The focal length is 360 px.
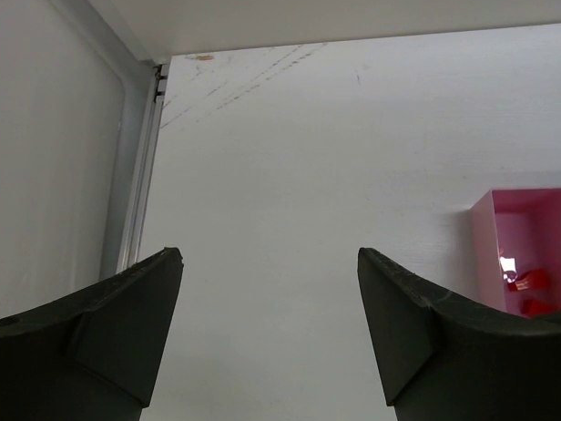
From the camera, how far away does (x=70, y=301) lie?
3.53 inches

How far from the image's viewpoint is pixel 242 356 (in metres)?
0.42

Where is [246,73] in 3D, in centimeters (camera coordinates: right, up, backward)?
(-5.1, 20.6, -53.8)

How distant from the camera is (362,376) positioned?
394 millimetres

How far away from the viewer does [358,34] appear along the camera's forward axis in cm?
50.7

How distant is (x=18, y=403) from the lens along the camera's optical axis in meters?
0.06

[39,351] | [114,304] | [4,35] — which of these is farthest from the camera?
[4,35]

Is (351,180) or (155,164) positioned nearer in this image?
(351,180)

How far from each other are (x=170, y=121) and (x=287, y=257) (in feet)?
0.91

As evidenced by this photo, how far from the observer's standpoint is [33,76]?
442 mm

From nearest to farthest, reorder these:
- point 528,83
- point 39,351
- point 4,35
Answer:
point 39,351
point 4,35
point 528,83

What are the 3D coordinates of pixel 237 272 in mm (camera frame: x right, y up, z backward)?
(-55, -79, -455)

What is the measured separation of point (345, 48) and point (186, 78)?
246 mm

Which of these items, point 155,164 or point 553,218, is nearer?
point 553,218

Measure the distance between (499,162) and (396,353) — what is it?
1.366ft

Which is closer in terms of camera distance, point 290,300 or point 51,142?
point 290,300

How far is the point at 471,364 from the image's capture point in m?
0.06

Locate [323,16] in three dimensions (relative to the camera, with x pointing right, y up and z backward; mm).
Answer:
(58, 260, -481)

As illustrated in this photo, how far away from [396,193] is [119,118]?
0.49 m

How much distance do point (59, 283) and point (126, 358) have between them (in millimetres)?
457

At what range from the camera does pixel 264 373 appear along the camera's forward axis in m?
0.41

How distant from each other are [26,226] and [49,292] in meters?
0.09

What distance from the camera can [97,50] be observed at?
1.889 feet
